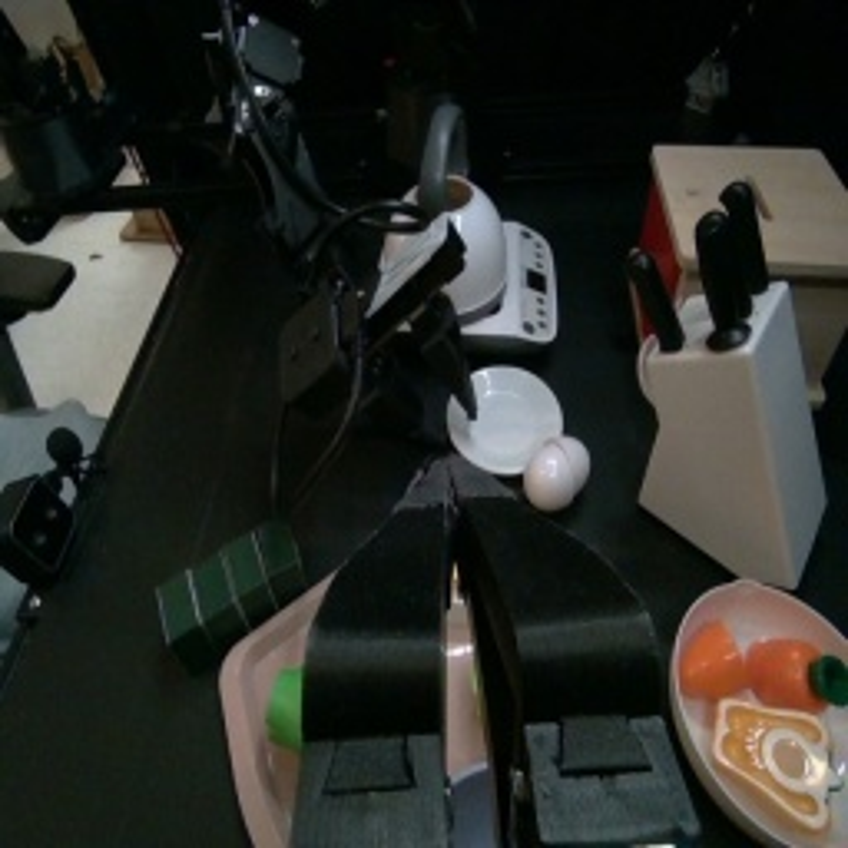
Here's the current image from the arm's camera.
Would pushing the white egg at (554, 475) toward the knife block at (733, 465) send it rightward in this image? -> Yes
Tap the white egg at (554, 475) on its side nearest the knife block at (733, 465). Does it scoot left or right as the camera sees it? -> Left
